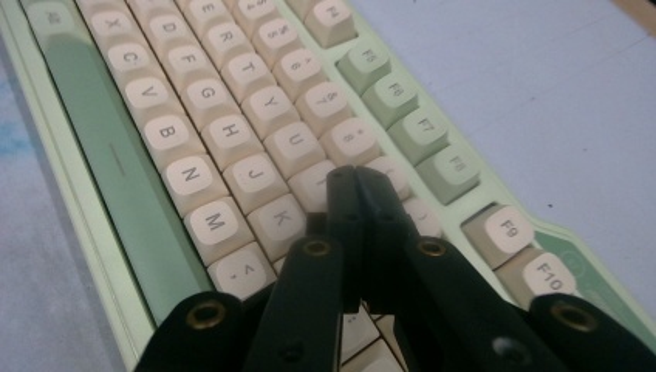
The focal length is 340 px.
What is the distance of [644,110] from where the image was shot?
0.219 m

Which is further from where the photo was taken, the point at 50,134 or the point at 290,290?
the point at 50,134

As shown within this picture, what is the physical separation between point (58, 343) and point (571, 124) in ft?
0.878

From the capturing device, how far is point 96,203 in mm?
110

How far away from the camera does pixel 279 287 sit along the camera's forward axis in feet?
0.204

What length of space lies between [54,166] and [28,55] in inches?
2.01

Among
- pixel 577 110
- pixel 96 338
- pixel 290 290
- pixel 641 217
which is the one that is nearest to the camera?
pixel 290 290

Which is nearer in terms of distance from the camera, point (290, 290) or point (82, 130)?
point (290, 290)

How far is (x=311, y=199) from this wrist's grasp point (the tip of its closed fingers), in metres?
0.014

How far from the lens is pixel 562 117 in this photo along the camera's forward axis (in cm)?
20.2

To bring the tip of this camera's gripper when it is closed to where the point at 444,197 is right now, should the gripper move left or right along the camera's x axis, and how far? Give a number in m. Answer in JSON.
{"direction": "right", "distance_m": 0.034}

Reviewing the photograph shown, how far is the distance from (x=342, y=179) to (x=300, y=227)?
24 mm

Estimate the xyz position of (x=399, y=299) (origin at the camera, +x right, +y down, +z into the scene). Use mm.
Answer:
(17, 26, 78)

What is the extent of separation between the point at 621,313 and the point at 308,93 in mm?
135

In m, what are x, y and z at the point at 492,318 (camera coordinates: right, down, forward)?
(0.027, 0.022, 0.054)

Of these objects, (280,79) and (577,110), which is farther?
(577,110)

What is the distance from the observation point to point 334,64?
14.8 centimetres

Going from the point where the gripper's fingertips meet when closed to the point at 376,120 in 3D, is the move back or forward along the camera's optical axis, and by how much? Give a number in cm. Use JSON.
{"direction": "forward", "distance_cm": 2.4}

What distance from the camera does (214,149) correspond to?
120mm

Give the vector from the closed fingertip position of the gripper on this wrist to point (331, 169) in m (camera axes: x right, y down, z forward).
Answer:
(-0.007, -0.012, 0.007)

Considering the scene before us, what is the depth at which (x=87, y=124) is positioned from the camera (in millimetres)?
116

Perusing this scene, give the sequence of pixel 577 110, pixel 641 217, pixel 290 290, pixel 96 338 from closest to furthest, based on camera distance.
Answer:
pixel 290 290
pixel 96 338
pixel 641 217
pixel 577 110

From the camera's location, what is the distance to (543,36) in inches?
9.27

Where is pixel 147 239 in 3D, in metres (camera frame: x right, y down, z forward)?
(-0.055, 0.016, 0.103)

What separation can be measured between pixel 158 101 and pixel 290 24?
0.207ft

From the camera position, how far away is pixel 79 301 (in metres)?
0.115
